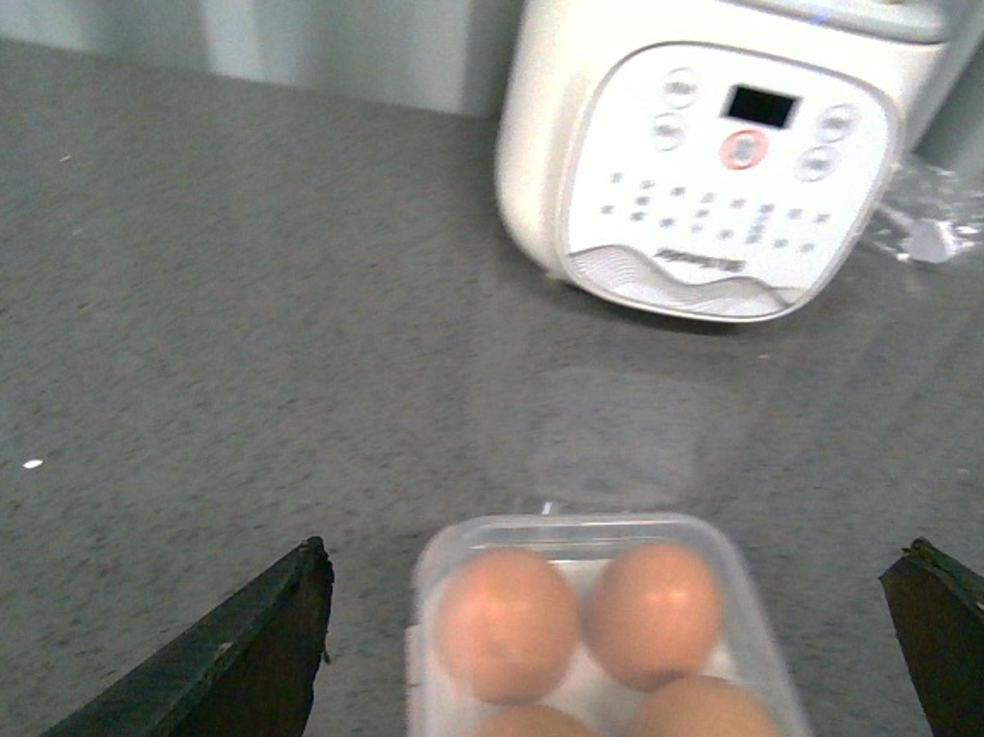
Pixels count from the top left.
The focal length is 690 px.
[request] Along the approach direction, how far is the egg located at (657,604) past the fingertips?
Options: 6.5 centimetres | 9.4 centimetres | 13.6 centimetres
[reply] 6.5 centimetres
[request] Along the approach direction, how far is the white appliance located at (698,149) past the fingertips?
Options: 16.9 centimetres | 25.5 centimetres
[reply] 25.5 centimetres
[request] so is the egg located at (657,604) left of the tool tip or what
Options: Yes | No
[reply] No
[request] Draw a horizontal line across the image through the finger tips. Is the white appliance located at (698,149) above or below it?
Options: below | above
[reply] above
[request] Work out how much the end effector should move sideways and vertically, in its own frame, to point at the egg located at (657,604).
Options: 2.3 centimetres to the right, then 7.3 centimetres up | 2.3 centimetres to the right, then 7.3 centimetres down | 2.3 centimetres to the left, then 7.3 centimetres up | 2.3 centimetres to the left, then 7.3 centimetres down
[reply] 2.3 centimetres to the right, then 7.3 centimetres down
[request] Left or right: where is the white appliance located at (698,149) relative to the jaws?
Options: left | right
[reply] right
